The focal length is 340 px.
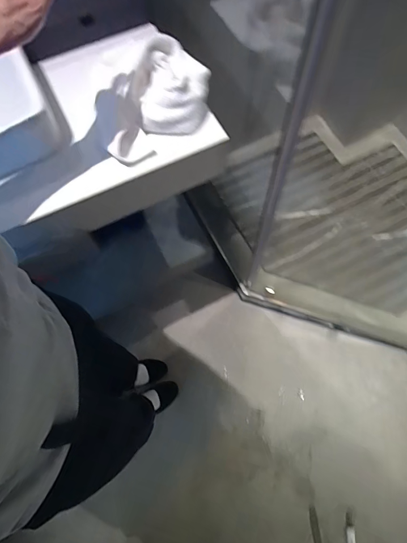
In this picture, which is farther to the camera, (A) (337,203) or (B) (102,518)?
(A) (337,203)

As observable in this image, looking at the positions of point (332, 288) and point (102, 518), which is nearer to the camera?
point (102, 518)

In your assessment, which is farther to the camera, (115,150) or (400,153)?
(400,153)

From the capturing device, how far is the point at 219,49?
30.43 inches

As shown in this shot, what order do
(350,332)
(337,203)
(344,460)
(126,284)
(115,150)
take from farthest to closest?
(337,203)
(350,332)
(344,460)
(126,284)
(115,150)

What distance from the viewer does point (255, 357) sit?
1254 millimetres

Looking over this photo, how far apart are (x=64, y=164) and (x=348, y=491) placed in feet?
4.018

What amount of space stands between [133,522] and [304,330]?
819 millimetres

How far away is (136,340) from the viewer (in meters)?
1.215

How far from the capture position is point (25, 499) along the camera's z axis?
348mm

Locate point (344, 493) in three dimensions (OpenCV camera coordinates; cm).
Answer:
(44.8, 70.4, 108.1)

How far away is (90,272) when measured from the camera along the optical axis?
0.978 meters

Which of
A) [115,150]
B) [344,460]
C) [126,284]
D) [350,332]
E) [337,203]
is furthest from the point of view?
[337,203]

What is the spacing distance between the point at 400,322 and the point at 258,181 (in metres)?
0.754

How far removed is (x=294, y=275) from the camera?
1.301m

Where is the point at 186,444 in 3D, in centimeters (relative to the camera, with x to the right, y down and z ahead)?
(-5.1, 53.3, 105.1)

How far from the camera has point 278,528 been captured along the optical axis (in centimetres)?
103.3

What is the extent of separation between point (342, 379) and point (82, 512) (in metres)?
0.934

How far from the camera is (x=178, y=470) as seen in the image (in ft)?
3.382

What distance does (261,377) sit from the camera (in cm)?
123.4

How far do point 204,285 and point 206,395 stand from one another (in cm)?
39.3

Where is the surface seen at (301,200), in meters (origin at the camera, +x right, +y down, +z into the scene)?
(0.416, -0.300, 1.454)
